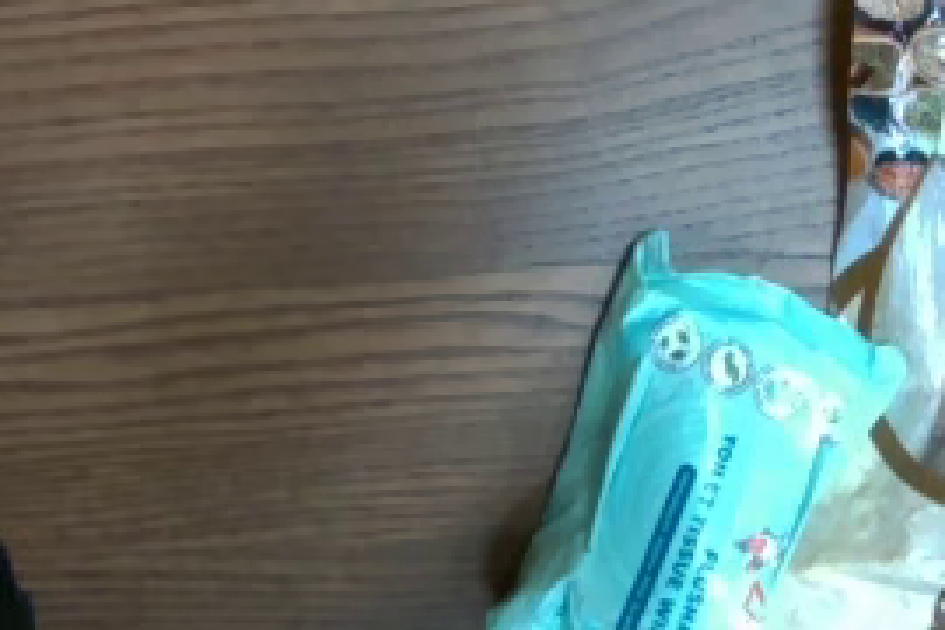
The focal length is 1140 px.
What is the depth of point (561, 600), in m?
0.291
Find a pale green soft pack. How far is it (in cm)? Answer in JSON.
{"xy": [740, 390], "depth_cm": 29.2}
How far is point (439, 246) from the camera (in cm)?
31.8
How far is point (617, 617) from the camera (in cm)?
28.5
